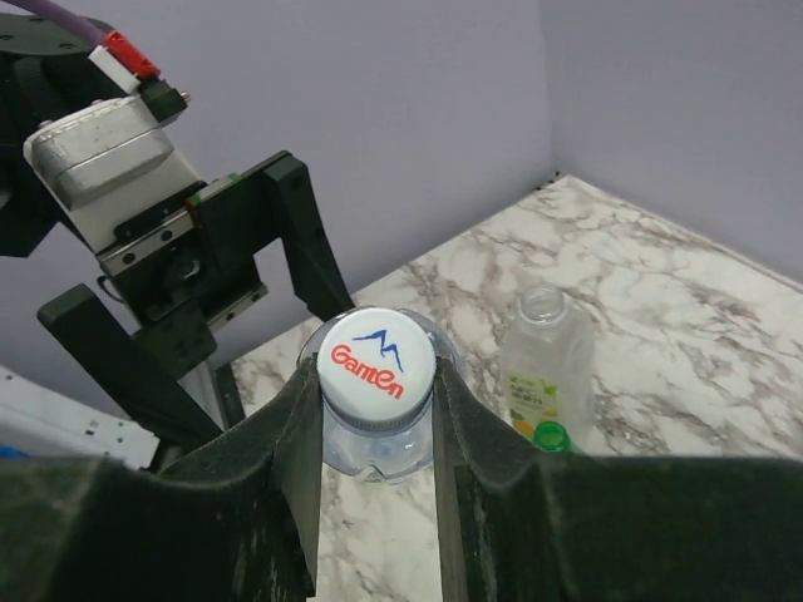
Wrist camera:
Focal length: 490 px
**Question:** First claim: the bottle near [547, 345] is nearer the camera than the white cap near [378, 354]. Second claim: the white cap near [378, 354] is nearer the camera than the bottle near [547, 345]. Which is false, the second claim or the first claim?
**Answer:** the first claim

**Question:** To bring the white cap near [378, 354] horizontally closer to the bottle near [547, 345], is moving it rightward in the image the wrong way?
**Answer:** no

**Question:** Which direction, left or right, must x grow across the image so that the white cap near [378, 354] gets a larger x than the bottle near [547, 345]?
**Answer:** left

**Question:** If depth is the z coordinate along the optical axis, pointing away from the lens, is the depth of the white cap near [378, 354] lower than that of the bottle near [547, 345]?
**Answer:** yes

